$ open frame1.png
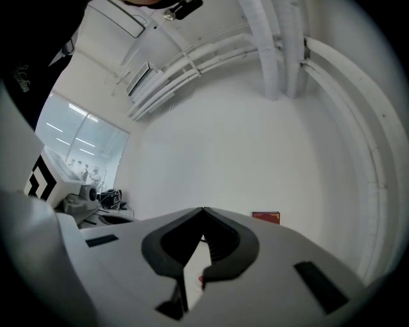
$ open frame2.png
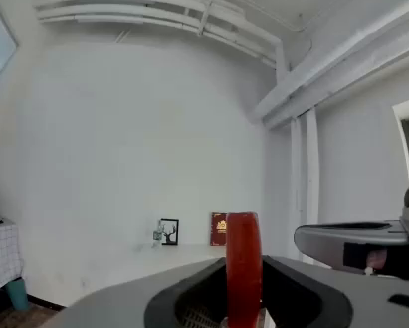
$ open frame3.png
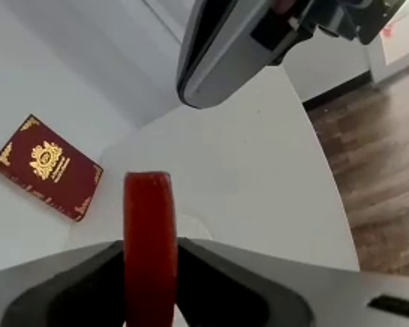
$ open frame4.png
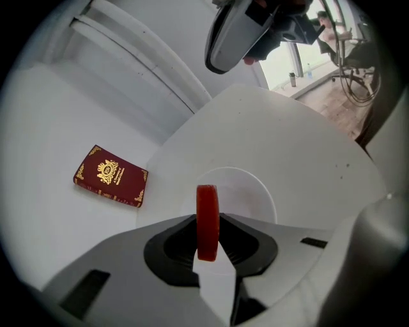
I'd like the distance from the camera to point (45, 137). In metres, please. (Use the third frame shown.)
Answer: 0.50 meters, roughly.
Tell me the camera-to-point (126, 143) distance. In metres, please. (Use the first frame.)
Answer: I'd say 1.87 meters.
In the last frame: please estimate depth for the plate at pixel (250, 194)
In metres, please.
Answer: About 0.12 meters from the camera.
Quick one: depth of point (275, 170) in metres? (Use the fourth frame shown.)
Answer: Maybe 0.11 meters.
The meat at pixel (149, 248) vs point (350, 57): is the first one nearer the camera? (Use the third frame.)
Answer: Yes.
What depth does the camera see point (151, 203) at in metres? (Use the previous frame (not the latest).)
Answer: Estimated at 0.09 meters.
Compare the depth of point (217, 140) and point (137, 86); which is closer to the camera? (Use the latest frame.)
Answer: Point (217, 140), by the look of it.
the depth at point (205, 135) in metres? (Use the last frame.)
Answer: Its depth is about 0.26 meters.
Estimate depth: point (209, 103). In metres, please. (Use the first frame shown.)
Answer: It's roughly 1.14 meters from the lens.
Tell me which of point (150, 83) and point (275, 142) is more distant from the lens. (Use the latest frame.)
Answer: The more distant is point (150, 83).
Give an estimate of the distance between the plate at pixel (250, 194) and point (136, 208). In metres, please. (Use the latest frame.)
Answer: 0.43 meters or so.
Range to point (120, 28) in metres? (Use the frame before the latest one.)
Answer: Approximately 0.85 meters.
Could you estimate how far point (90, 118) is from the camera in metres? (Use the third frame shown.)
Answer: Close to 0.70 meters.
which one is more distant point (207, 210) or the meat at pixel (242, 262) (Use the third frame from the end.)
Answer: Looks like point (207, 210).
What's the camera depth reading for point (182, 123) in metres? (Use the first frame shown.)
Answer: It's roughly 1.28 meters from the lens.
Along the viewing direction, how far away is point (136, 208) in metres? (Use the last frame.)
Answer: That's 0.33 meters.
